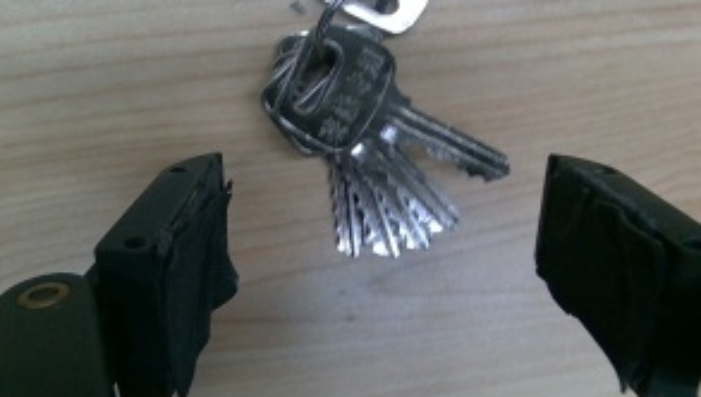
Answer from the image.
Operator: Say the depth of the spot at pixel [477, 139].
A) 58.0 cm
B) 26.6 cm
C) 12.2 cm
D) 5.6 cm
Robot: C
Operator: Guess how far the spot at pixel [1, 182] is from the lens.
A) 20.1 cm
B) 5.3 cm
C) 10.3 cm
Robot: C
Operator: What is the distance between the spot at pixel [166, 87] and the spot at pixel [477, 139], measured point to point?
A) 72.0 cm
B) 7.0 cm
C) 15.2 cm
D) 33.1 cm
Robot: B
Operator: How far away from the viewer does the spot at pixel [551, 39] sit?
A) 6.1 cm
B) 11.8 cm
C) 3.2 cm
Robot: B
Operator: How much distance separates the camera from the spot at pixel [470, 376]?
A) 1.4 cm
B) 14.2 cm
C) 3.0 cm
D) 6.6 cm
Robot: B
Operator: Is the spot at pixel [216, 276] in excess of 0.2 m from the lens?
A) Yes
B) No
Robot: B
